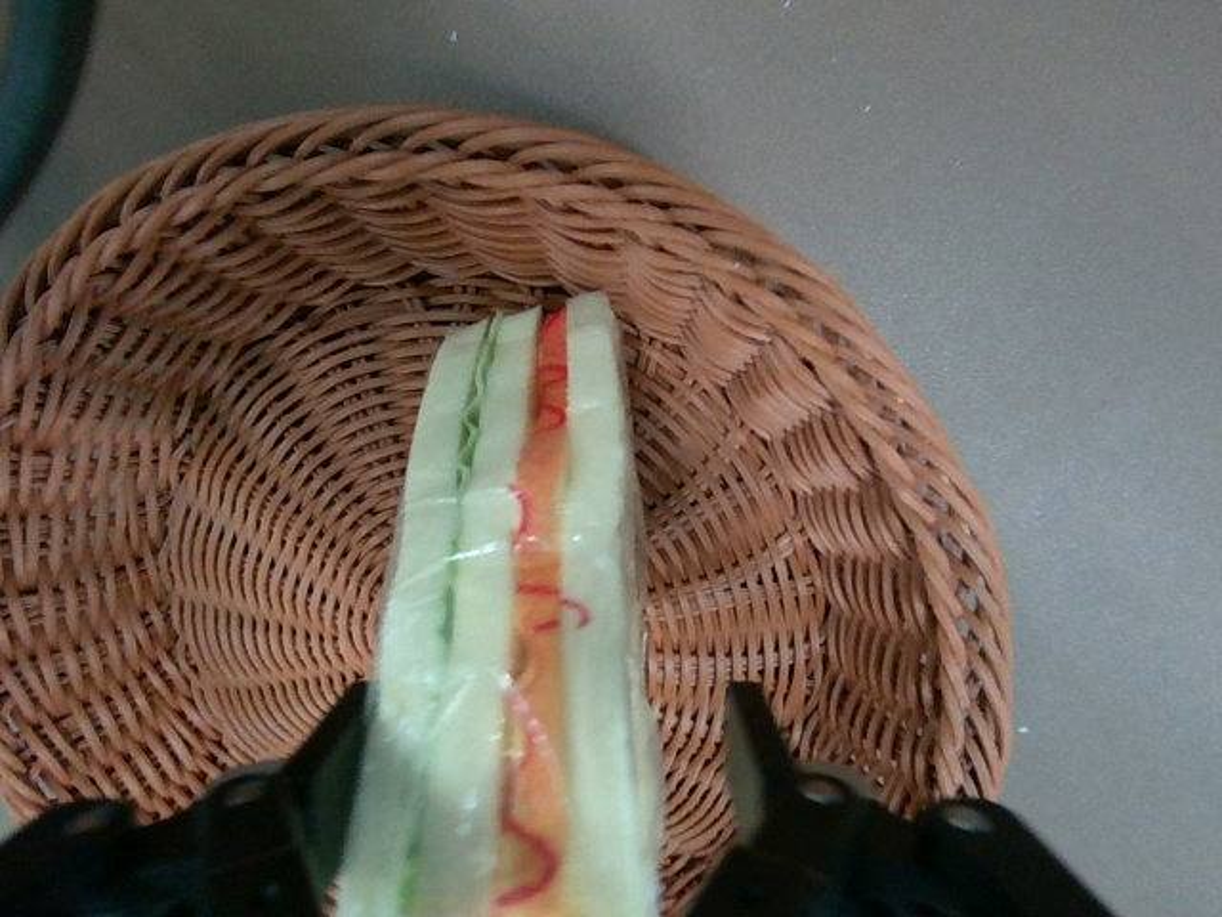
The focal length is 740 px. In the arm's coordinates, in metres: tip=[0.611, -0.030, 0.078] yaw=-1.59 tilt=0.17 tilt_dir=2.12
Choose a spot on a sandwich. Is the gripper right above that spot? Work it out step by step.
Sandwich: at (516, 631)
Spot straight below the gripper: (561, 705)
Offset right in the image ≈ -0.004 m
Offset up in the image ≈ 0.028 m
Image right, in the arm's axes = (cos(yaw), sin(yaw)) = (cos(-1.59), sin(-1.59)) = (-0.019, -1.000)
Image up, in the arm's axes = (-sin(yaw), cos(yaw)) = (1.000, -0.019)
Move = offset right * image right + offset up * image up = -0.004 * (-0.019, -1.000) + 0.028 * (1.000, -0.019) = (0.028, 0.003) m
New position = tip + move = (0.611, -0.030) + (0.028, 0.003) = (0.639, -0.027) m
Length of the move = sqrt(0.028^2 + 0.003^2) = 0.028 m
Lined up (within 0.02 m)? 0.028 >= 0.02, so no
